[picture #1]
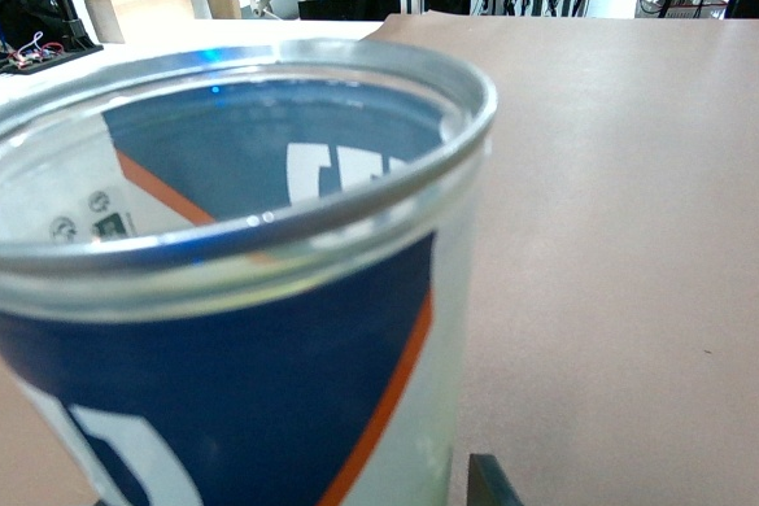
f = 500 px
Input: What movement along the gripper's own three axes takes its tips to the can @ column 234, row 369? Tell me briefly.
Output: Should be 10 millimetres left, 56 millimetres up and 75 millimetres back.
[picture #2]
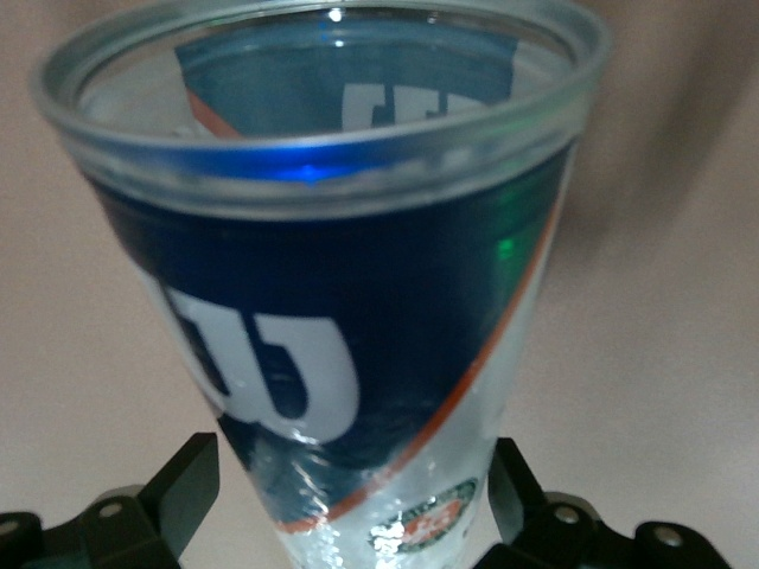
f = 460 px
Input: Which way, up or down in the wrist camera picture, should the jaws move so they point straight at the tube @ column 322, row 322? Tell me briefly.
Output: Up, in the image.
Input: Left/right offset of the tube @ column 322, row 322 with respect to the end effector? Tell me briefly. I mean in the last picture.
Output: 3 millimetres left or so.
